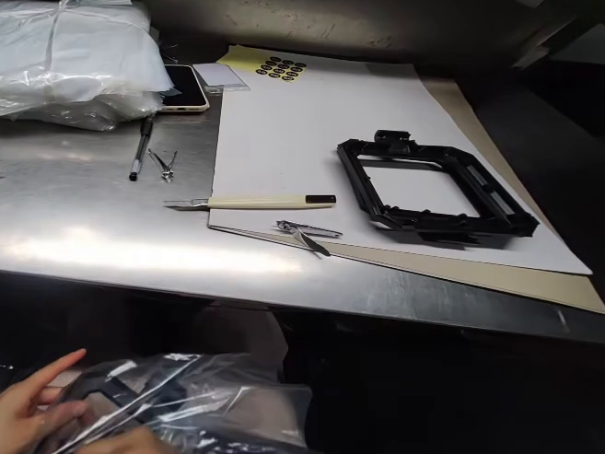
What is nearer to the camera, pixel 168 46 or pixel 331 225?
pixel 331 225

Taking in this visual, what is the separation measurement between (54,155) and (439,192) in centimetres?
41.0

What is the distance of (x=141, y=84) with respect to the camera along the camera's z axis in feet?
0.848

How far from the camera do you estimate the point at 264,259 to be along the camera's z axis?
0.264 metres

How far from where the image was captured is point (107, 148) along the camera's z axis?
26.7cm

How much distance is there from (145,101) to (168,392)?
38.2 cm

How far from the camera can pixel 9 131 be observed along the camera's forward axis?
22.5 cm

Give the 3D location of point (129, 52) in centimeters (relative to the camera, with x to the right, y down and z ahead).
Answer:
(-17.1, -25.9, 26.1)

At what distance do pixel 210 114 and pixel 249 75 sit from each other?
0.156 metres

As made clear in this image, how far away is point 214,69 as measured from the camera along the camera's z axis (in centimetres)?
43.3

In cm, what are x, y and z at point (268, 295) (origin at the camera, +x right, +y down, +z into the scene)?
(-2.5, 7.1, 24.9)

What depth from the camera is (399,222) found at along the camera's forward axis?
0.319m

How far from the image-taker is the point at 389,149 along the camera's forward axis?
39.3 centimetres

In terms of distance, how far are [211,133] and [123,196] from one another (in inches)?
6.29

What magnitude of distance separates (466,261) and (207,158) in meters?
0.261

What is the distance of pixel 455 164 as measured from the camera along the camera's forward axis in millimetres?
424

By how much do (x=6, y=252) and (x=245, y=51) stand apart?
1.841ft

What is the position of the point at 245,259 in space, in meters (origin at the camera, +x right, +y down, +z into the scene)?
(-0.044, 0.037, 0.256)

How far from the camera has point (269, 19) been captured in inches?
18.67
